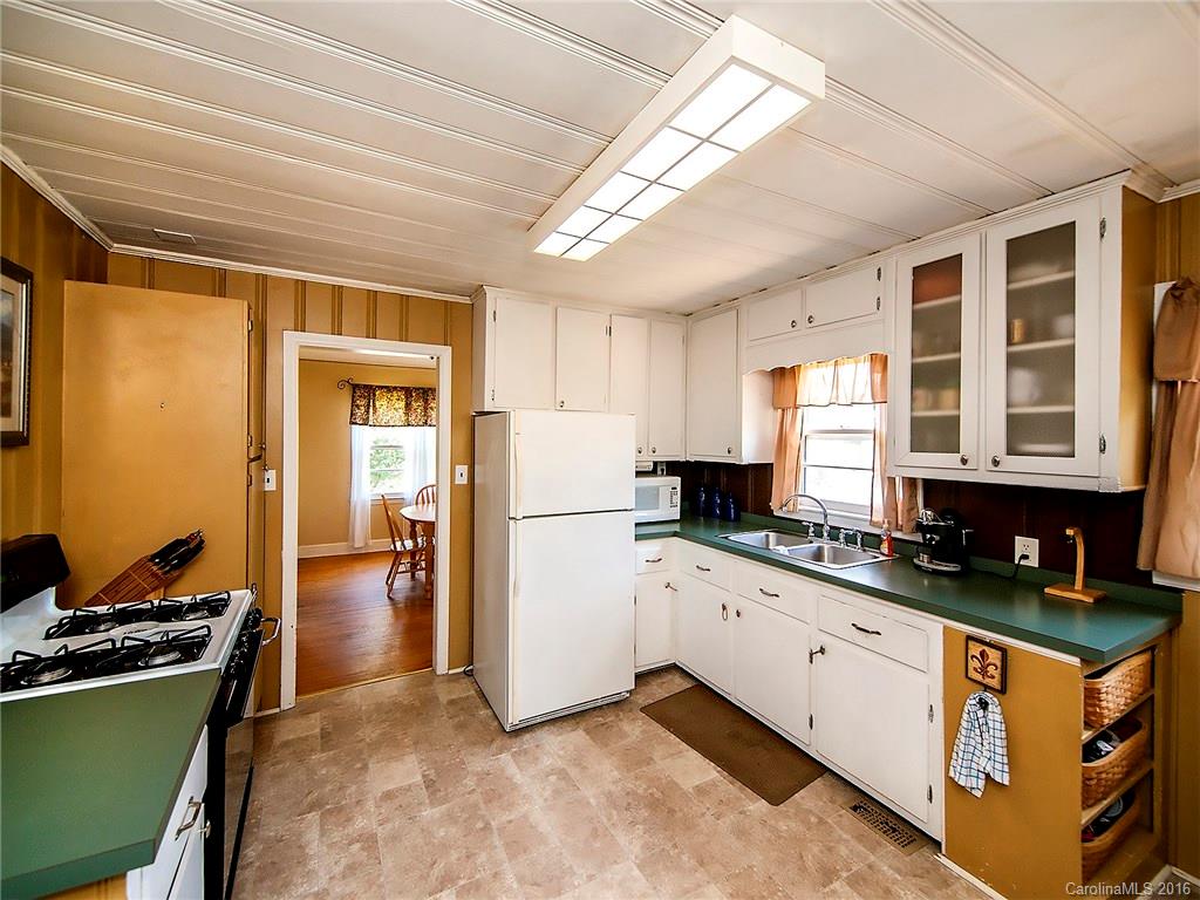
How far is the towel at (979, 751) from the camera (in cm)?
161.4
